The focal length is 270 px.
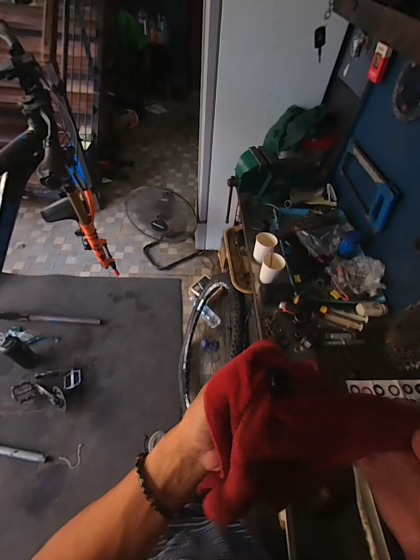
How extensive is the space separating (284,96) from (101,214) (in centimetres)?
168.5

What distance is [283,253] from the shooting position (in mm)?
965

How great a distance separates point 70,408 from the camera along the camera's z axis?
1.422 metres

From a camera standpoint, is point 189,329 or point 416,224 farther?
point 189,329

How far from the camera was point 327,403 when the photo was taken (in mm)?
261

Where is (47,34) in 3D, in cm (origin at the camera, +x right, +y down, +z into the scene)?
(-91.0, -137.2, 151.6)

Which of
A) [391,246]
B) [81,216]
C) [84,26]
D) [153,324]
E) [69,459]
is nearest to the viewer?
[391,246]

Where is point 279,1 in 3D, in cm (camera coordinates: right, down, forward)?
(26.6, -106.7, 103.6)

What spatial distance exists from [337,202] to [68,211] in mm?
1110

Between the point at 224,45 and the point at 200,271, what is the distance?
1.338 m

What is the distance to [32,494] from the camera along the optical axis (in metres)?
1.215

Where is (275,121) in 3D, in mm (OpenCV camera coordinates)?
(326, -787, 1344)

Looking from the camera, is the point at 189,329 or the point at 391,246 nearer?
the point at 391,246

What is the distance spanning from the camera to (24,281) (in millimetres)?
1859

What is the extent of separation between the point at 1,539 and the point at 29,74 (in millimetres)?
1725

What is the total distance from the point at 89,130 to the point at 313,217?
202.3cm

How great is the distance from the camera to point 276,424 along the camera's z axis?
0.237m

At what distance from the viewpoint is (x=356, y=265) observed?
0.889 meters

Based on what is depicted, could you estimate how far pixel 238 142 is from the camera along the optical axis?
4.750 feet

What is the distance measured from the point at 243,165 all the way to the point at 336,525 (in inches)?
41.55

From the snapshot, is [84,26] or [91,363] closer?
[91,363]

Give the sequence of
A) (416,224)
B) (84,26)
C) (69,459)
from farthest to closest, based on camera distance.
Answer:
1. (84,26)
2. (69,459)
3. (416,224)

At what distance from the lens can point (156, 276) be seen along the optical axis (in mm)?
2009
